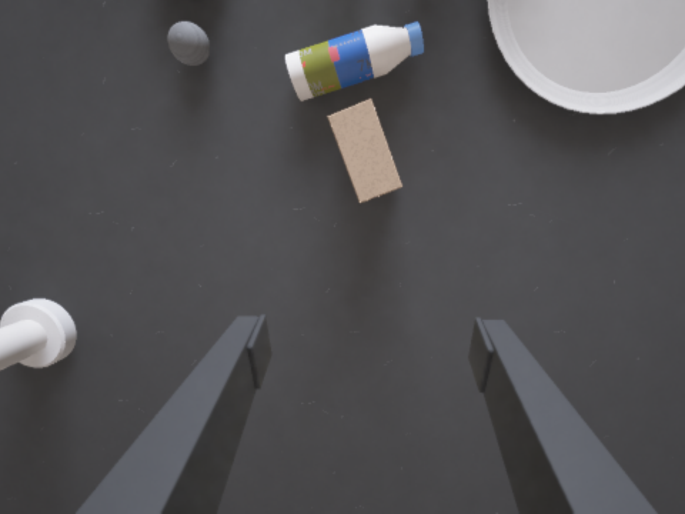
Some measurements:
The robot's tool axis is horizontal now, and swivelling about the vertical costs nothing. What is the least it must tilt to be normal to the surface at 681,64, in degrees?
64
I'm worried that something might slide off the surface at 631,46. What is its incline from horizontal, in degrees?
0
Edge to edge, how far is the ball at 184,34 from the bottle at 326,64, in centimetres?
9
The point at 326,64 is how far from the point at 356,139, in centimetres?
12
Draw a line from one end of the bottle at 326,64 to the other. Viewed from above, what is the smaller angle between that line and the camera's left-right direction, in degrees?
16
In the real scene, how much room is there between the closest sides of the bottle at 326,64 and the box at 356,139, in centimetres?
4
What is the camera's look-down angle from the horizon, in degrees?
78
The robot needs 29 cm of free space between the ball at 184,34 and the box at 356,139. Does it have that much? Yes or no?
no
